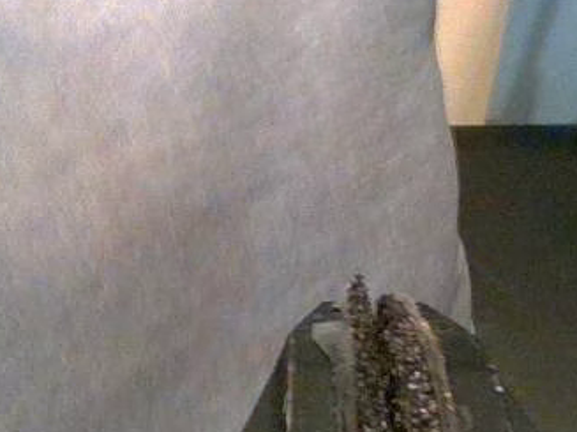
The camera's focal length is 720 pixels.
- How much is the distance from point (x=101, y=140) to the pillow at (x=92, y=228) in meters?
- ~0.024 m
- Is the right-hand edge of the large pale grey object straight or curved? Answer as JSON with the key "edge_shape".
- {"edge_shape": "curved"}
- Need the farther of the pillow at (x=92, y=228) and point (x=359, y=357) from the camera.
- The pillow at (x=92, y=228)
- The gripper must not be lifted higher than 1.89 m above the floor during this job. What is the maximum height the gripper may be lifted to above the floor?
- The gripper may be lifted to at most 1.89 m above the floor.
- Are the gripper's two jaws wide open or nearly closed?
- Nearly closed
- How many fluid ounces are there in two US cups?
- There are 16 US fluid ounces in two US cups.
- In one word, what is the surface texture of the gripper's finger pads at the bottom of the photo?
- Bumpy
